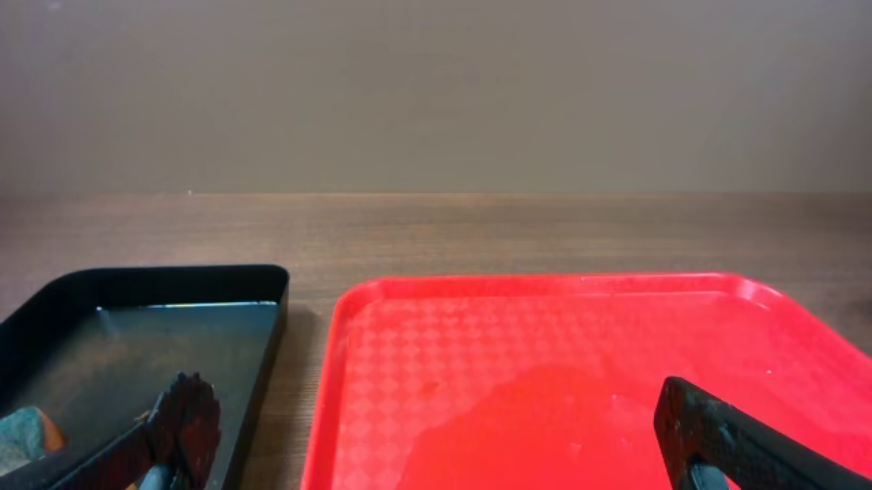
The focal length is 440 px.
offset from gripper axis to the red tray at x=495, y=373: Right: 4.3cm; down: 15.6cm.
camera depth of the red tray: 32.6cm.
